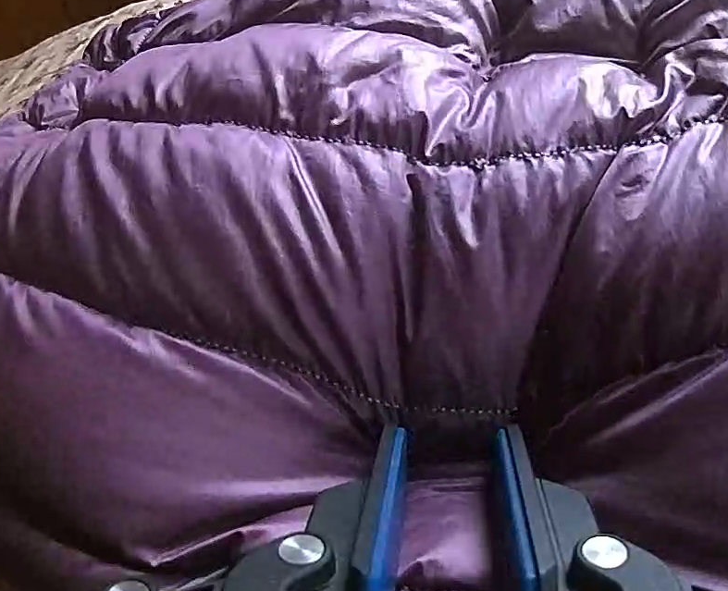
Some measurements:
Any purple quilted puffer jacket in view? (yes/no) Yes
Could you estimate how far pixel (x=337, y=272) is from the camera in cm? Roughly is fine. 12 centimeters
